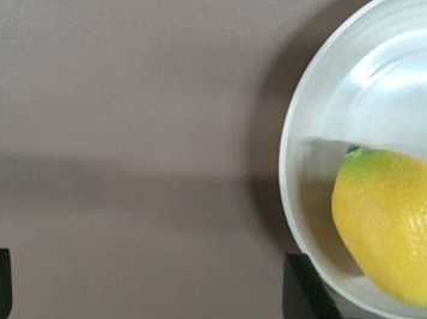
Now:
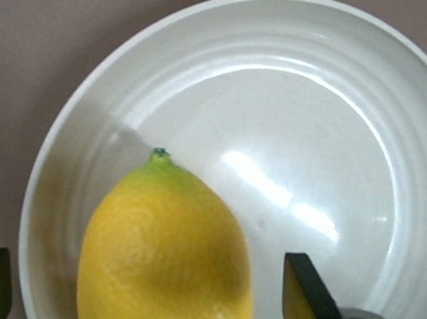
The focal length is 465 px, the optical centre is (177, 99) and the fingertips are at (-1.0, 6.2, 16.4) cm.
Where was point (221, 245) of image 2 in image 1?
out of view
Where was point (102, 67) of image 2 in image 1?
[291, 109]
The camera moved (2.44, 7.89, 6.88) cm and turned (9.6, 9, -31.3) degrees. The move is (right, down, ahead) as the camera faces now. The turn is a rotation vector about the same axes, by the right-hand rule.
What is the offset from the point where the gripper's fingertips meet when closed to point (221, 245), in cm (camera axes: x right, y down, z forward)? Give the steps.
In image 1: out of view, so can't triangulate
Estimated depth: about 14.8 cm
Right of the camera = (x - centre x) * depth / focal length = (221 - 177) * 14.8 / 465 = 1.4 cm
Down from the camera = (y - centre y) * depth / focal length = (245 - 99) * 14.8 / 465 = 4.6 cm
From the fingertips = (right, down, depth) - fingertips = (1.4, 4.6, 14.8) - (-1.0, 6.2, 16.4) = (2.4, -1.6, -1.6) cm
Between the fingers? maybe
